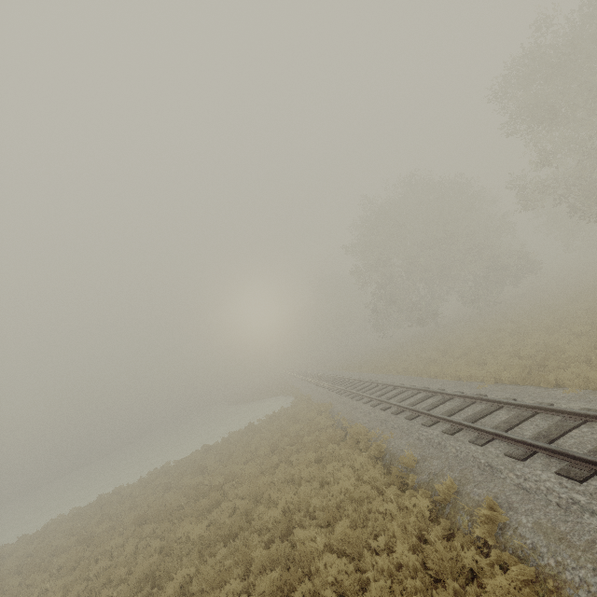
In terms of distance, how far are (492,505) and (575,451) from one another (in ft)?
6.32

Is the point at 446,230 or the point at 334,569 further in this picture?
the point at 446,230

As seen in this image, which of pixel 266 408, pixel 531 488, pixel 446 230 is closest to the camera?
pixel 531 488

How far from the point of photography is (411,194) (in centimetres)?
3225

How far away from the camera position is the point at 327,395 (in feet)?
75.1

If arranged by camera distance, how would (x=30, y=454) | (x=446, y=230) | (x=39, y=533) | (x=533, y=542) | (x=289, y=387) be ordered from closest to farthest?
(x=533, y=542) → (x=39, y=533) → (x=446, y=230) → (x=289, y=387) → (x=30, y=454)

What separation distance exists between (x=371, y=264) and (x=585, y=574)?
3140 centimetres

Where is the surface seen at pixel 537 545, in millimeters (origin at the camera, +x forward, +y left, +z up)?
(4785, -3836, -3955)

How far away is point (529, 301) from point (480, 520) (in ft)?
90.0

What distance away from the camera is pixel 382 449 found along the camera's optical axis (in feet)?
34.1

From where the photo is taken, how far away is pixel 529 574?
4523 mm

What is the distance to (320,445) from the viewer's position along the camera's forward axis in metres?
13.0

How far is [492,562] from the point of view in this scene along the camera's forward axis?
502cm

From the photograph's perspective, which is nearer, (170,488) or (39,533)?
(170,488)

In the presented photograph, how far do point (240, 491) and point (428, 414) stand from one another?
8.13 meters

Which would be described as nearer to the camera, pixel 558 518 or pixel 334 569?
pixel 558 518

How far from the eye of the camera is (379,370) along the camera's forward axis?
78.4ft

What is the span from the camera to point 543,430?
7.15 metres

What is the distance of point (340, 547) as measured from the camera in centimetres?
685

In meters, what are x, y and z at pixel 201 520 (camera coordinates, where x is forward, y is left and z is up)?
(10.74, 3.47, -8.01)
